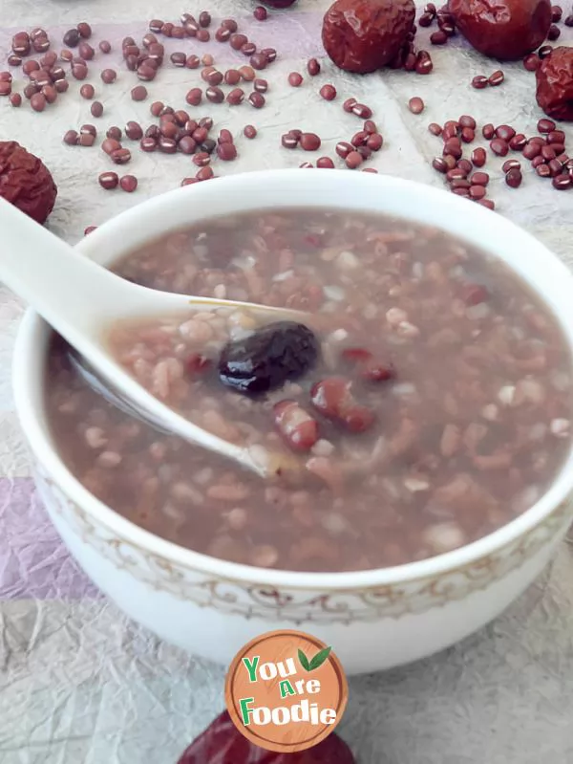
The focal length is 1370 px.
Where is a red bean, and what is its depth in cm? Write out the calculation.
Location: (341, 403)
Edges: (316, 383), (369, 426)
Size in the image = √((369 − 316)² + (426 − 383)²) = 68 px
Physical size ≈ 1.3 cm
Depth = focal length × physical size / size in the image = 1370 × 1.3 / 68 = 26.2 cm
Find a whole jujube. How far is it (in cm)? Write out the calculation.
Location: (267, 358)
Edges: (219, 377), (316, 339)
Size in the image = √((316 − 219)² + (377 − 339)²) = 104 px
Physical size ≈ 2.0 cm
Depth = focal length × physical size / size in the image = 1370 × 2.0 / 104 = 26.3 cm
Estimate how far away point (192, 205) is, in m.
0.291
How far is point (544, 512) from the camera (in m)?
0.229
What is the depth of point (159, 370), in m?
0.260
